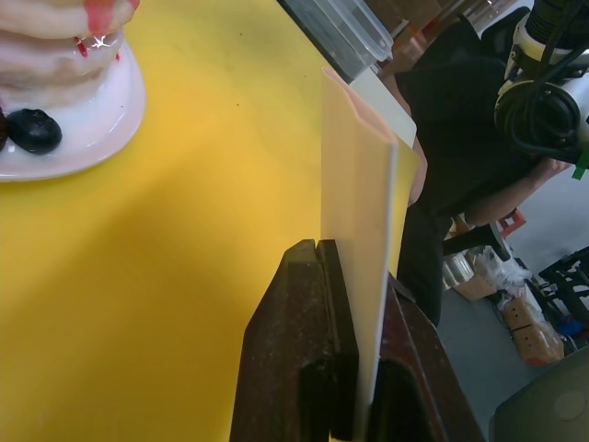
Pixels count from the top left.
Of the spot at pixel [127, 246] and the spot at pixel [350, 75], which lies nearer to the camera?
Answer:
the spot at pixel [127, 246]
If you measured from the camera, would the spot at pixel [565, 401] or the spot at pixel [374, 52] be closer?
Answer:
the spot at pixel [565, 401]
How far off is the spot at pixel [358, 25] from whoever took this picture? Measure in cm.
Answer:
40.5 cm
